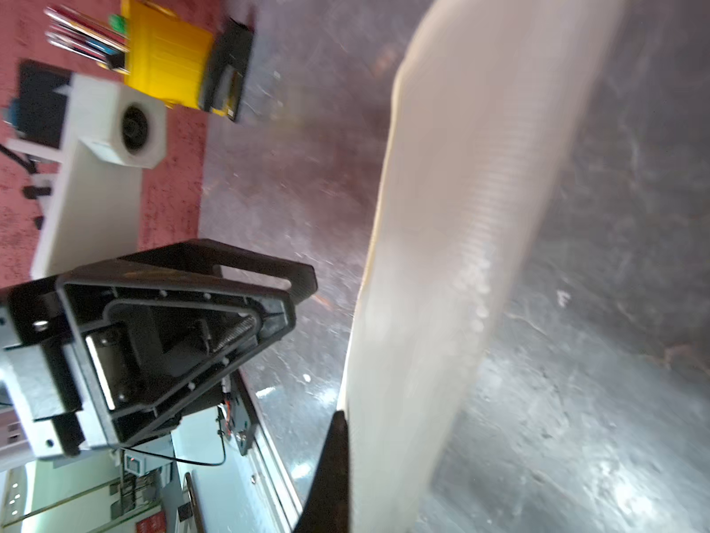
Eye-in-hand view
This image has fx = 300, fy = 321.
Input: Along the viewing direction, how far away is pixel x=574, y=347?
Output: 123 millimetres
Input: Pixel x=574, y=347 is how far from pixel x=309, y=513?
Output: 116 millimetres
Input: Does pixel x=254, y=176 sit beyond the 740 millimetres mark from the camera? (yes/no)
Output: No
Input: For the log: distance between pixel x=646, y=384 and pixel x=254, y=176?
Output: 353 millimetres
